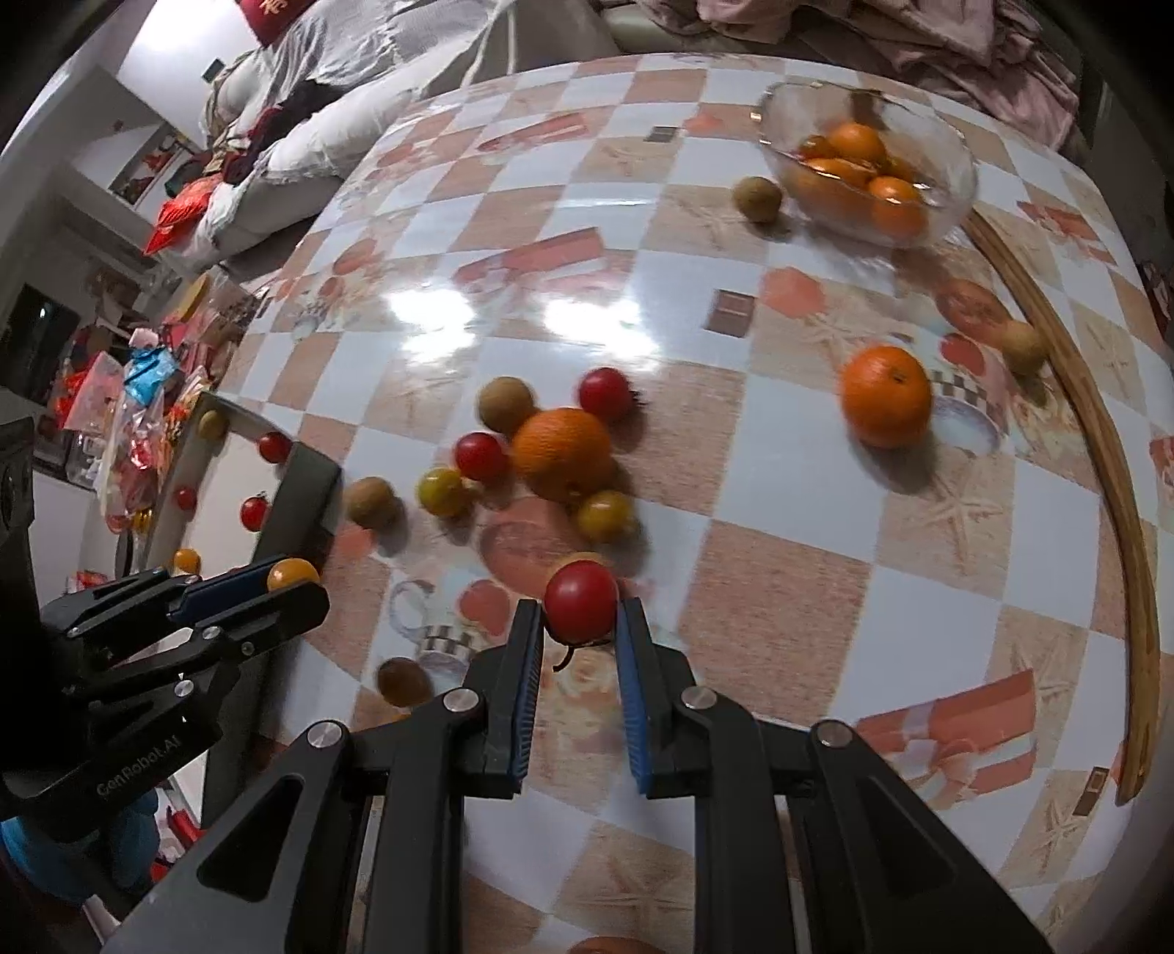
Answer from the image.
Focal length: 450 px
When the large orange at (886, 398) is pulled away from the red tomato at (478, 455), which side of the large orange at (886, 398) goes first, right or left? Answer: right
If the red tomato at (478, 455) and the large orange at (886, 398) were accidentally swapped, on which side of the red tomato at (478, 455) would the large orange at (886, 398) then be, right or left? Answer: left
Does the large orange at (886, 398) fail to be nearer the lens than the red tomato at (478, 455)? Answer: no
